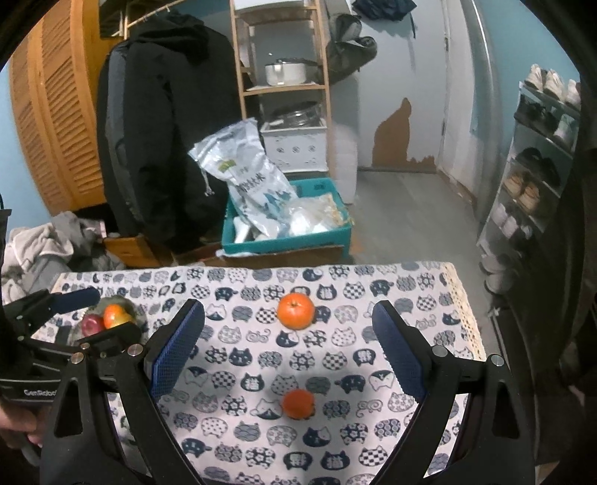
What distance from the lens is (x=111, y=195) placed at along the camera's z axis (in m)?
0.63

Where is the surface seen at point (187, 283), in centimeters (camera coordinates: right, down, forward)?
(-21.7, 9.0, 45.5)

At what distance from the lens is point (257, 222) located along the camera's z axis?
64.6 cm

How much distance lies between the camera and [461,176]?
128.8 centimetres

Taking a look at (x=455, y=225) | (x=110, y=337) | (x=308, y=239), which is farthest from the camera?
(x=455, y=225)

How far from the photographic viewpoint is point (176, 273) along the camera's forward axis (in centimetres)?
48.4

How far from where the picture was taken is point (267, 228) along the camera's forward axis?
0.64m

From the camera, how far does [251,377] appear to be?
1.074ft

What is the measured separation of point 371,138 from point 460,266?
3.450ft

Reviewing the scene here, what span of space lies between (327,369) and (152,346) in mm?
328

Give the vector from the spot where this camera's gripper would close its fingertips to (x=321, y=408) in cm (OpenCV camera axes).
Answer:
(4.8, 21.5, 14.9)

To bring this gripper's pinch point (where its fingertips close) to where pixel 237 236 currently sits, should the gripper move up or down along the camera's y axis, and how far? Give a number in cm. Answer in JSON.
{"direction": "up", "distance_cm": 5.1}

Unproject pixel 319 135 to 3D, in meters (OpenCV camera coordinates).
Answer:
(0.103, -0.348, 0.701)

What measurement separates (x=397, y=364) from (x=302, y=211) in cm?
56.1

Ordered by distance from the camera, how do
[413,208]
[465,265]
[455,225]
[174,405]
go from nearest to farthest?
1. [174,405]
2. [465,265]
3. [455,225]
4. [413,208]

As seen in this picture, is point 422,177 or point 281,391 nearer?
point 281,391

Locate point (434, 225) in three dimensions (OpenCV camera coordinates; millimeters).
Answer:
(812, -90, 1094)

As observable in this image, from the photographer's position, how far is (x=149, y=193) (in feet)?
1.93

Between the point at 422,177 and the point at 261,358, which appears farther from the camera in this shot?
the point at 422,177

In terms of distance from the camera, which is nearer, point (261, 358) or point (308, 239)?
point (261, 358)

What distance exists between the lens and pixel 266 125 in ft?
2.46

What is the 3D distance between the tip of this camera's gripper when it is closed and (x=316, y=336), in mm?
284

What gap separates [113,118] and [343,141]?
98.0 cm

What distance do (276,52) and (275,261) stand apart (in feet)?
2.88

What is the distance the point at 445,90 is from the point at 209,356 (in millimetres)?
1947

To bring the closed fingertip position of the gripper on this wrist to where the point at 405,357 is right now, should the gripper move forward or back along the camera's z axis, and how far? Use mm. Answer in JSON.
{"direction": "back", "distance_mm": 56}

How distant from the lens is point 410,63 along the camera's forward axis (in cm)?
102.3
